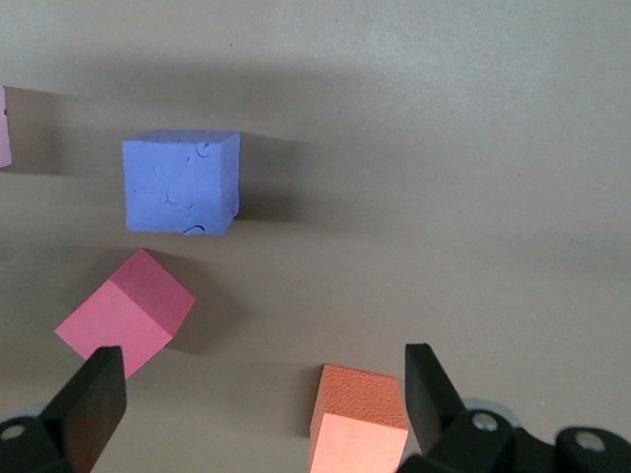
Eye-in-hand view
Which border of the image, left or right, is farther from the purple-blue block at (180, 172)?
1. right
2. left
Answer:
1
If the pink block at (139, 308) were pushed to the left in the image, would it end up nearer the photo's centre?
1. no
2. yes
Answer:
1
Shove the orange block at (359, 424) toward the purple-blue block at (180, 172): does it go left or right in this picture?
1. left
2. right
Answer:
1
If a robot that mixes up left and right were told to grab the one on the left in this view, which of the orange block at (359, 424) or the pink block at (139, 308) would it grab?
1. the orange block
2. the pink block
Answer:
1
